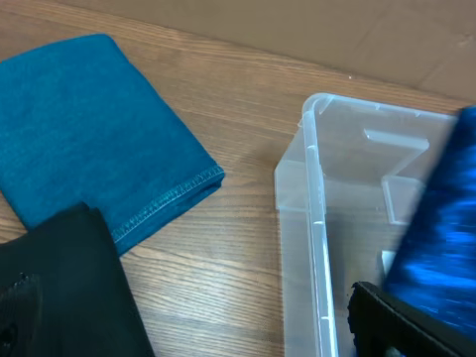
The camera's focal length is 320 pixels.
depth from camera for the container at pixel (x=358, y=160)
Report lengths in cm.
approx. 43.8 centimeters
Camera view: the black cloth at pixel (x=91, y=326) left or right of the gripper?
left
Find the depth of the black cloth at pixel (x=91, y=326). Report lengths in cm.
approx. 28.8 centimeters
